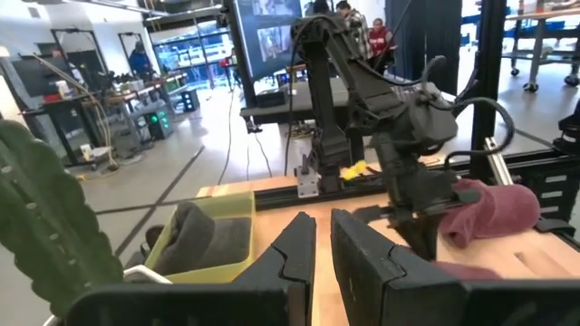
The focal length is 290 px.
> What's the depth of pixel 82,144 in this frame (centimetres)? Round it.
Approx. 413 centimetres.
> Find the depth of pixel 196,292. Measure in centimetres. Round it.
Approx. 3 centimetres.
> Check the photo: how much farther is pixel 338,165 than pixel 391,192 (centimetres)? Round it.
Approx. 29 centimetres.
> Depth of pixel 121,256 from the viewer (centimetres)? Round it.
Approx. 209 centimetres.
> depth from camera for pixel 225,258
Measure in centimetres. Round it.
Approx. 50 centimetres.
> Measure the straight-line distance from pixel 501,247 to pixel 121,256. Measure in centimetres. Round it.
Approx. 231 centimetres.
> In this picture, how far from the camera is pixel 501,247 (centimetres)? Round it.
Approx. 50 centimetres.
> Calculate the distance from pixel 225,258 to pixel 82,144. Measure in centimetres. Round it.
Approx. 465 centimetres.
